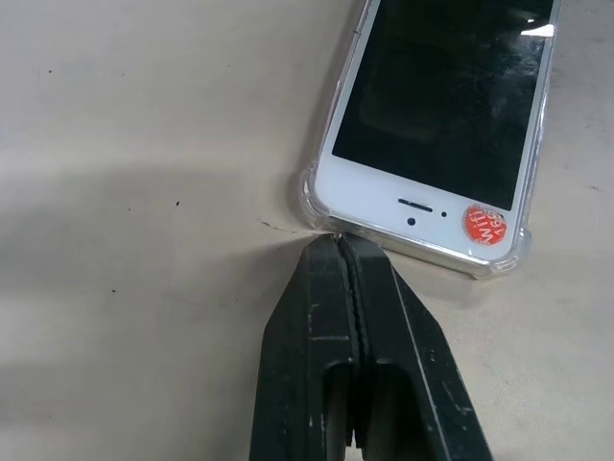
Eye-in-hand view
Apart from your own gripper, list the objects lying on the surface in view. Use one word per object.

Smartphone

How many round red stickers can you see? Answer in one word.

One

If I'm looking through this camera, how far away is the white smartphone seen at (437, 115), in cm?

Depth: 10.5 centimetres.

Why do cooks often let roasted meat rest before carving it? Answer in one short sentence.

Resting helps the meat hold on to its juices when it is cut.

need distance the case seen at (312, 191) to the white smartphone seen at (437, 115)
I need it in cm.

The distance is about 4.2 centimetres.

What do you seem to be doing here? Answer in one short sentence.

I seem to be reaching for a smartphone with my gripper, or to have just let go of it.

